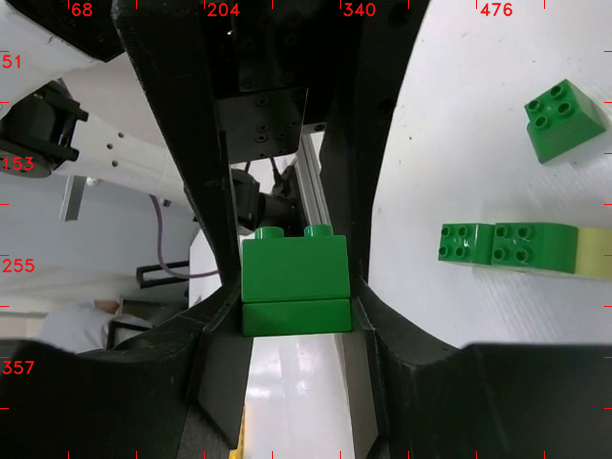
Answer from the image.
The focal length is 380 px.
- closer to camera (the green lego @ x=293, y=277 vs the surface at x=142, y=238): the green lego @ x=293, y=277
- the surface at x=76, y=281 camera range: 2.57 m
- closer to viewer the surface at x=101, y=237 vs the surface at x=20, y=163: the surface at x=20, y=163
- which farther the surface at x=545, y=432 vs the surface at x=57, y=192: the surface at x=57, y=192
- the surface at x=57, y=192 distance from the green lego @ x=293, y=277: 2.93 m
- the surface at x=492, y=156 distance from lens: 0.34 m
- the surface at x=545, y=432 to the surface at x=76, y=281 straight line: 3.06 m
